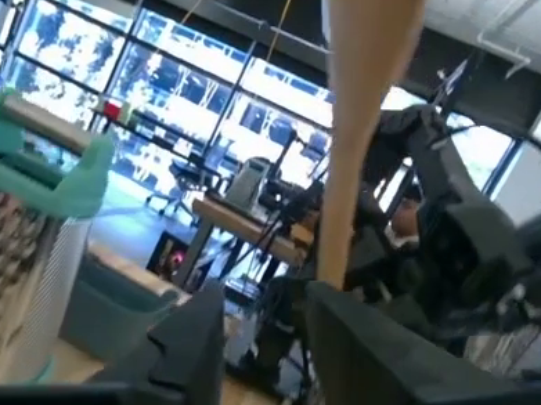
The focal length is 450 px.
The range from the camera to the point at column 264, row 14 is 456 centimetres.
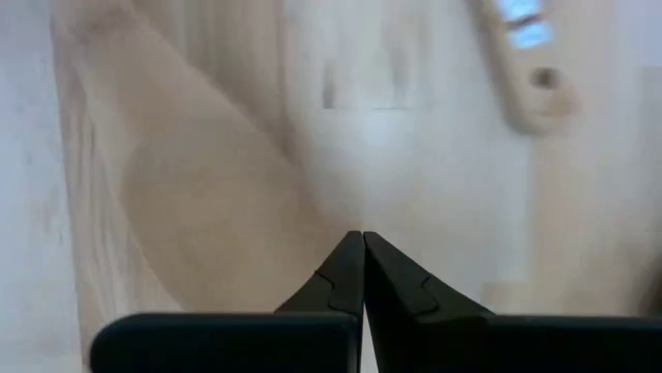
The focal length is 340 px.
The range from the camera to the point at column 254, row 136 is 12 centimetres.
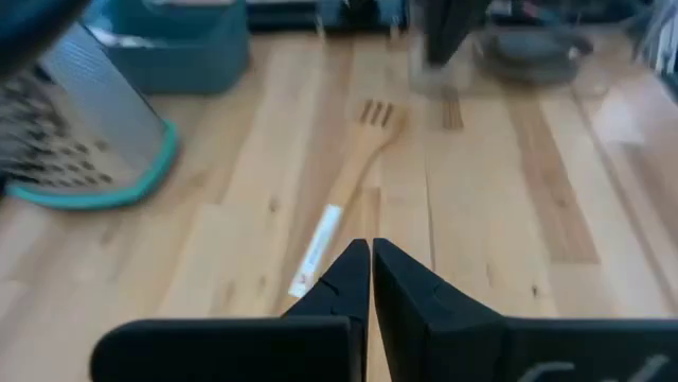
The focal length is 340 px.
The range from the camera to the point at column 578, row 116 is 37 centimetres.
